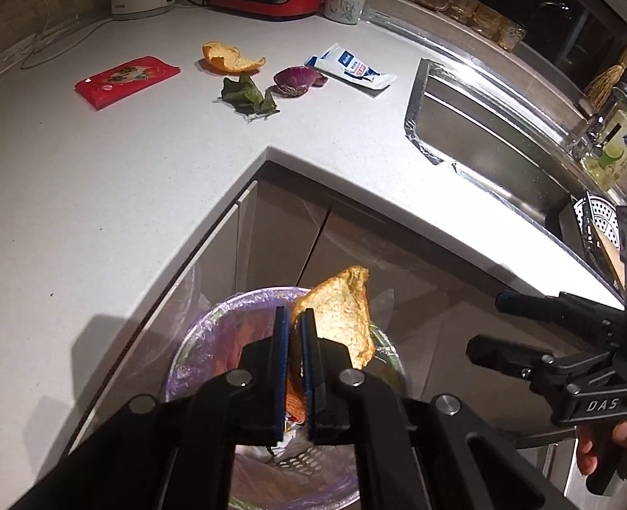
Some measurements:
Seen from the camera, the spot at (321, 99) lies at a depth of 316 millimetres.
The camera's distance to the spot at (190, 242) comes out to 197 millimetres.
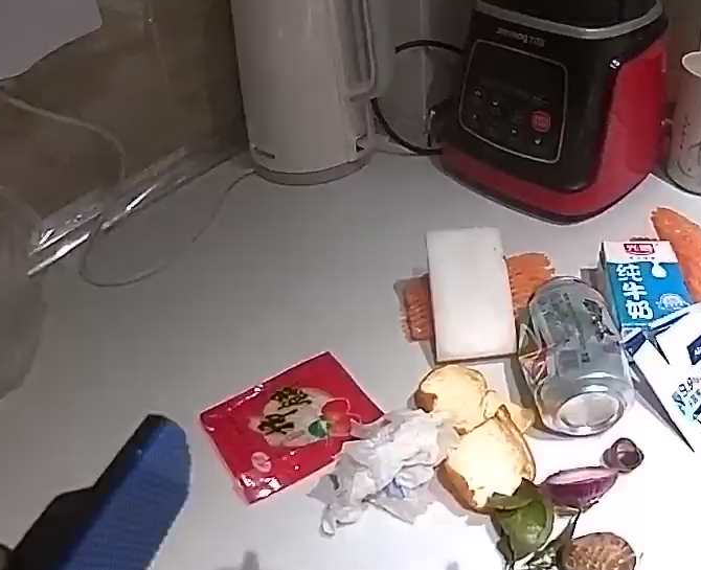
Seen from the camera, the spot at (447, 561) lies at a depth of 376 millimetres.
The camera's distance to the spot at (300, 137) comes out to 679 millimetres.
